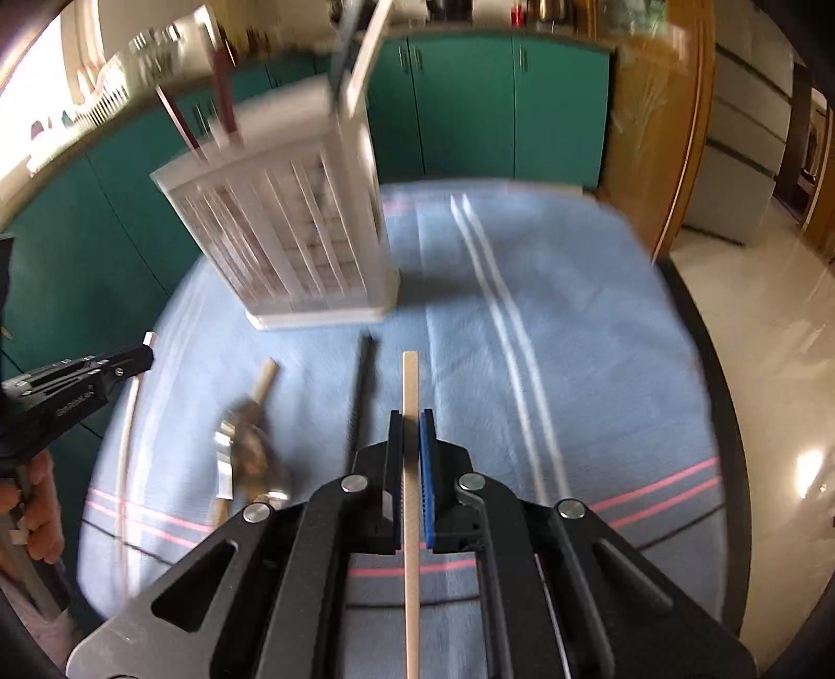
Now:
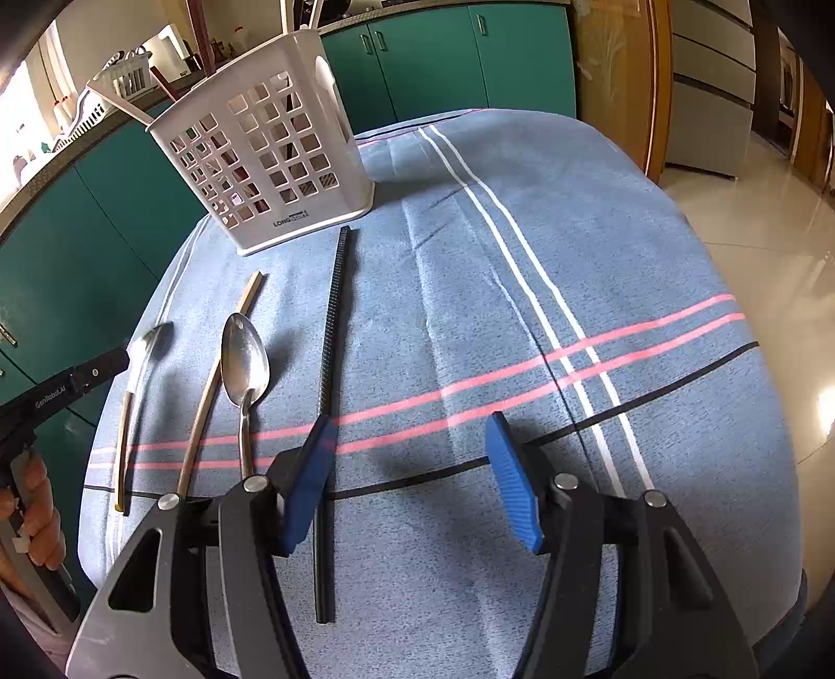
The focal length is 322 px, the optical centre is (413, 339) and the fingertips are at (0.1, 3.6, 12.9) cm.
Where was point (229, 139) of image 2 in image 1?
[248, 217]
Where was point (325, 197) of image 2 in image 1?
[348, 297]
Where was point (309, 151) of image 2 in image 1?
[335, 243]
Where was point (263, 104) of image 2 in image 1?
[290, 185]
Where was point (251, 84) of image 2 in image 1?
[278, 163]
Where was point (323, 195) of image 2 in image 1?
[347, 295]
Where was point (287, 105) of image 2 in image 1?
[317, 191]
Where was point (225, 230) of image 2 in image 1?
[237, 296]
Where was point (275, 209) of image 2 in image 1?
[294, 296]
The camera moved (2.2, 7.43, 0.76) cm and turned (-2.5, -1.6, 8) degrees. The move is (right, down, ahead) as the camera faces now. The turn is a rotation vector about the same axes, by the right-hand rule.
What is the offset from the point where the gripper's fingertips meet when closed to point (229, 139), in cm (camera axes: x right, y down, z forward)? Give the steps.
In image 1: (248, 217)
Lens distortion: too large to triangulate
Depth by eye ≈ 17.0 cm
Right of the camera ≈ -13.2 cm
Down from the camera ≈ -14.4 cm
From the fingertips = (right, down, depth) - fingertips = (-13.2, -14.4, 17.0) - (0.1, 3.6, 12.9) = (-13.3, -18.0, 4.1) cm
Between the fingers? no
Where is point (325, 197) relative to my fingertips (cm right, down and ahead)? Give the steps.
In image 1: (348, 297)
Lens distortion: too large to triangulate
Depth by eye ≈ 22.6 cm
Right of the camera ≈ -6.8 cm
Down from the camera ≈ -11.0 cm
From the fingertips = (right, down, depth) - fingertips = (-6.8, -11.0, 22.6) - (0.1, 3.6, 12.9) = (-6.9, -14.6, 9.7) cm
Between the fingers? no
